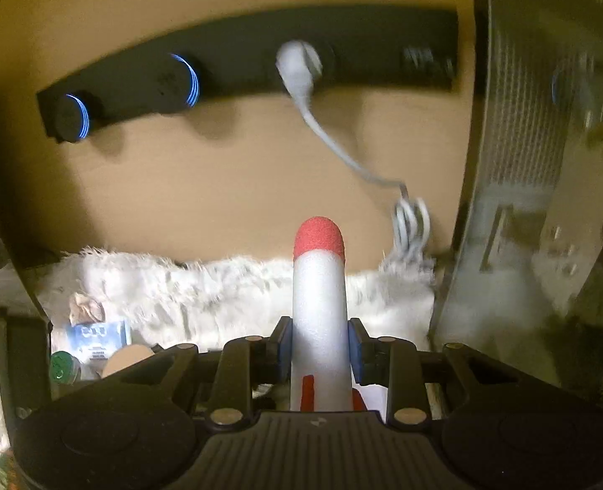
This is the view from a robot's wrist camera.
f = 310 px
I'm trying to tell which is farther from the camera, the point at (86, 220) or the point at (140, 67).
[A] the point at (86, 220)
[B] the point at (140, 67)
[A]
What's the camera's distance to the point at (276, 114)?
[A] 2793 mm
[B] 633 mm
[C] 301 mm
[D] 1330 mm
[C]
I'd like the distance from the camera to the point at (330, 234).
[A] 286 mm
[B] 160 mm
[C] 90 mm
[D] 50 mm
[B]
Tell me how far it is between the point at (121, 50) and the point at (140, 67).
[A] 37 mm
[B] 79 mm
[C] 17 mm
[A]
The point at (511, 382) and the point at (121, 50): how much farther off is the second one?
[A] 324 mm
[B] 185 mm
[B]
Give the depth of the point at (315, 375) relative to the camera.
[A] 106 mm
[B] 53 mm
[A]
